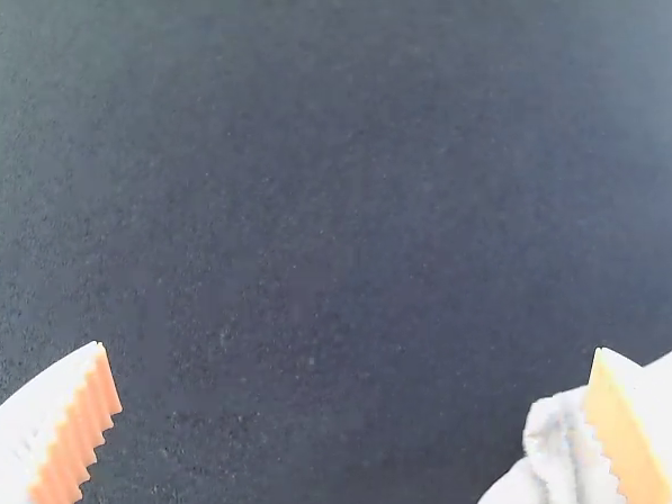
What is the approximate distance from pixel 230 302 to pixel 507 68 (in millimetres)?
257

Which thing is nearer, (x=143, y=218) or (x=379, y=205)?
(x=143, y=218)

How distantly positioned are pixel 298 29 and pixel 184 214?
0.16 meters

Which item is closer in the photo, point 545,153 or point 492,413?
point 492,413

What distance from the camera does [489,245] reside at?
0.31 meters

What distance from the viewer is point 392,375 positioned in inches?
10.25

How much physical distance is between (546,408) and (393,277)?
3.72 inches

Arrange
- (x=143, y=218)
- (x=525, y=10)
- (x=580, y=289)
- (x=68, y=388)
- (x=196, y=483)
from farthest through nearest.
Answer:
1. (x=525, y=10)
2. (x=580, y=289)
3. (x=143, y=218)
4. (x=196, y=483)
5. (x=68, y=388)

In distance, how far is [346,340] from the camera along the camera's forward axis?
0.27 m

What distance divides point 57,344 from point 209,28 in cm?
21.8

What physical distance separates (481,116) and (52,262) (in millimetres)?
256

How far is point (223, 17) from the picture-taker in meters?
0.36

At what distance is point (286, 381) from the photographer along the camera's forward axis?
0.818 ft

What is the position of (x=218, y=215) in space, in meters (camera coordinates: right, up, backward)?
(-0.054, 0.017, -0.285)

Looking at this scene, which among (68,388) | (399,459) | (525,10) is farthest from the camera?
(525,10)

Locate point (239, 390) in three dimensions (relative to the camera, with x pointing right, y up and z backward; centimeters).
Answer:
(-3.9, -5.6, -24.3)

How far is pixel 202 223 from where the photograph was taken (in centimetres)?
28.1

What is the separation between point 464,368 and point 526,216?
0.333 feet

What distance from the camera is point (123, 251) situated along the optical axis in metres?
0.27

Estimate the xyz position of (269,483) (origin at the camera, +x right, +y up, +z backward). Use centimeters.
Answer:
(-2.6, -8.9, -22.6)

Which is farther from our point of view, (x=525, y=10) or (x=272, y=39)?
(x=525, y=10)

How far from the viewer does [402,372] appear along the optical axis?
0.859ft

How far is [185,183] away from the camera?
29.0 cm
